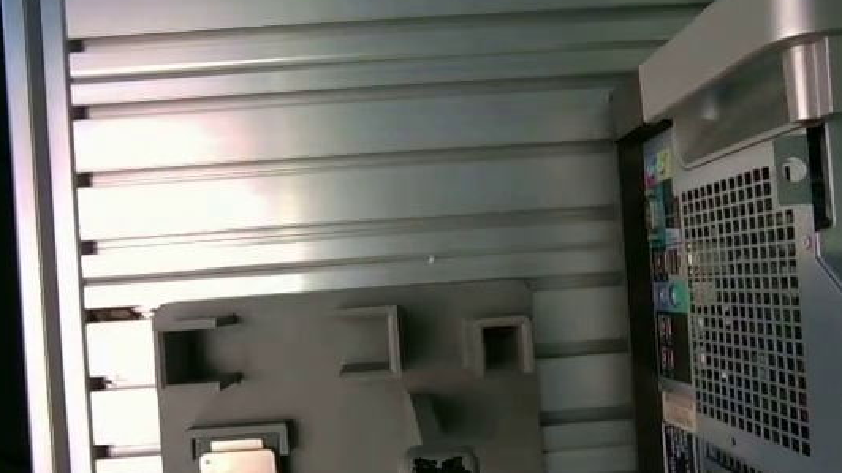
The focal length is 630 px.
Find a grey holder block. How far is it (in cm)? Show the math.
Position in the image: (496, 342)
Edges: (465, 348), (532, 343)
Apparent span = sqrt((532 - 465)**2 + (348 - 343)**2) = 67 px
Physical span ~ 3.6 cm
Distance = focal length * physical span / apparent span = 630 * 3.6 / 67 = 33.9 cm
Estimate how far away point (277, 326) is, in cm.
36.0
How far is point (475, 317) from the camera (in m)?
0.363
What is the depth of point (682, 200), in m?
0.313
